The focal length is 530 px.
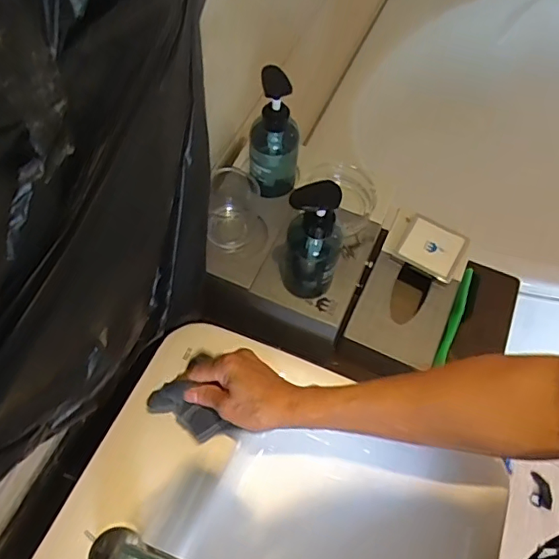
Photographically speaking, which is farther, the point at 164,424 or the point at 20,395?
the point at 164,424

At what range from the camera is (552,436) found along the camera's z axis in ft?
1.345

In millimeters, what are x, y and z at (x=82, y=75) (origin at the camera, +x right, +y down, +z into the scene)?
(-121, -126, 324)

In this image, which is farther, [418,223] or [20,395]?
[418,223]

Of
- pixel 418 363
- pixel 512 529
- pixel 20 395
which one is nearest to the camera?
pixel 20 395

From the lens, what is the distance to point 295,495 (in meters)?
0.656

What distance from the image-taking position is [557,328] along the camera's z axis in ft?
3.568

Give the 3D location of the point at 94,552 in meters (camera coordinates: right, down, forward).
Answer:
(-0.154, 0.228, 0.438)

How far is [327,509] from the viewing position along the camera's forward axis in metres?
0.650

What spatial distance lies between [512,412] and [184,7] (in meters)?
0.431

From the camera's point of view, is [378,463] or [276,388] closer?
[276,388]

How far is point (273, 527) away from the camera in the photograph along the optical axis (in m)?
0.656

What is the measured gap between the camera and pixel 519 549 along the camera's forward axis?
49.97 inches

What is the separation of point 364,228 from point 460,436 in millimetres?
336

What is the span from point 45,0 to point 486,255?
98.0 cm

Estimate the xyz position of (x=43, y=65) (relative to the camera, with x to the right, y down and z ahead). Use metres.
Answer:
(-0.126, -0.114, 0.281)

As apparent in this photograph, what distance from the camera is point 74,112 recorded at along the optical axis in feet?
1.077

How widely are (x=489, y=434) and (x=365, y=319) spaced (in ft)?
0.926

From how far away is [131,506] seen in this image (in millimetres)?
570

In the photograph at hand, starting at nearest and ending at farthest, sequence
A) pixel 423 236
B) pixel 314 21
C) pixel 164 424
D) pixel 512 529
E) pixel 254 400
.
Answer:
pixel 254 400 → pixel 164 424 → pixel 423 236 → pixel 512 529 → pixel 314 21

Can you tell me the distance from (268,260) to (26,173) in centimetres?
43.1

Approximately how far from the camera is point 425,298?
744 mm

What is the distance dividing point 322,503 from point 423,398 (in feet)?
0.880
